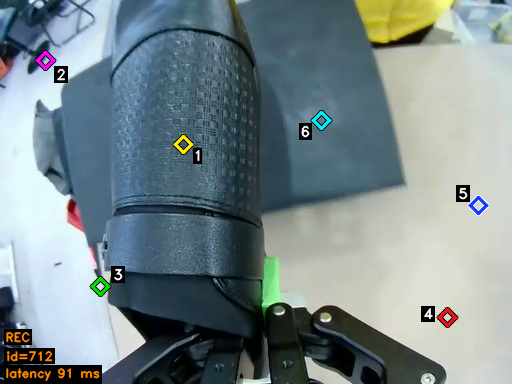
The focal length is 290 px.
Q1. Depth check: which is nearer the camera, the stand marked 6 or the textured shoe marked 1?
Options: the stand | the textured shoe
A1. the textured shoe

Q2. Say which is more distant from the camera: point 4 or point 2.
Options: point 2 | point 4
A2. point 2

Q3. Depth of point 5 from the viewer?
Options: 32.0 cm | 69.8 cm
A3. 32.0 cm

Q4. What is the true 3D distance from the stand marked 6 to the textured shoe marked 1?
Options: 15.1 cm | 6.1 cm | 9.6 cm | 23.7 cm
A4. 23.7 cm

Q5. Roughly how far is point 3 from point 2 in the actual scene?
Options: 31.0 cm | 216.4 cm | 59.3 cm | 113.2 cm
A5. 216.4 cm

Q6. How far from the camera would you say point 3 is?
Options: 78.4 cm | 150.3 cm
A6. 150.3 cm

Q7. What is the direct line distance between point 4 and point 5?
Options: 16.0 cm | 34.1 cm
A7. 16.0 cm

